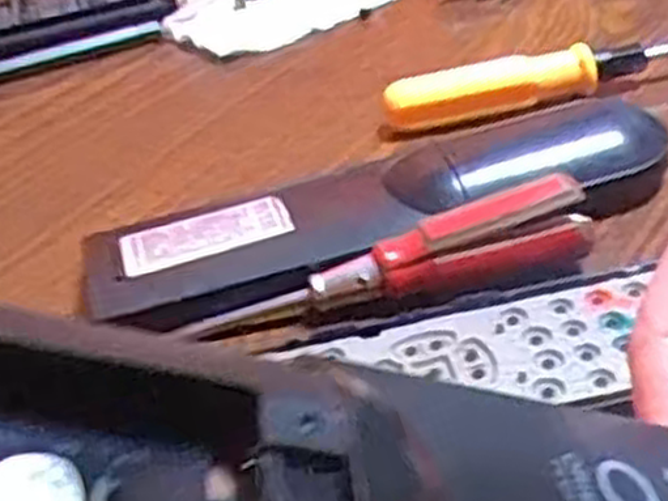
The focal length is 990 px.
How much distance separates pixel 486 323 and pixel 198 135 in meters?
0.18

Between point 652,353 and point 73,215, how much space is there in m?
0.25

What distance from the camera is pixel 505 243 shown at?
11.55 inches

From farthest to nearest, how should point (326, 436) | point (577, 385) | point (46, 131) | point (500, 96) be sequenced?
point (46, 131) > point (500, 96) > point (577, 385) > point (326, 436)

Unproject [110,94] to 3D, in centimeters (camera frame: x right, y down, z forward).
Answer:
(-10.1, -7.0, 44.8)

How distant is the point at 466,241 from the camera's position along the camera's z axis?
0.964 ft

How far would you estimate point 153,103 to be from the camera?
17.36 inches

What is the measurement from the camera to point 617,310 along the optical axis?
0.28 meters

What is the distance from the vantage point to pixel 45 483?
10.8cm

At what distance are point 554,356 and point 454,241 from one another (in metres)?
0.05

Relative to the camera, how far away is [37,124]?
17.08 inches

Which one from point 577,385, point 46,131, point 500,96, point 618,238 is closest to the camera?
point 577,385

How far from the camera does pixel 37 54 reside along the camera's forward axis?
48.4 centimetres

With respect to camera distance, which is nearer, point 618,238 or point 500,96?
point 618,238

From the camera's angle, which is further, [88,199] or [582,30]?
[582,30]

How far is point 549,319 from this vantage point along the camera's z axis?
27.9cm

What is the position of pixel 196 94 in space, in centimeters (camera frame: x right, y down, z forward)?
(-6.2, -7.1, 44.9)

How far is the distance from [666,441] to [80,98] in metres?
0.35

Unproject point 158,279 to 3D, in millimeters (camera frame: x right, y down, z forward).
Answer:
(-54, 9, 307)

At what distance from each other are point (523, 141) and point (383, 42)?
0.490 ft

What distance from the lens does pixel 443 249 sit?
294mm

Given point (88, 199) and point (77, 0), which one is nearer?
point (88, 199)
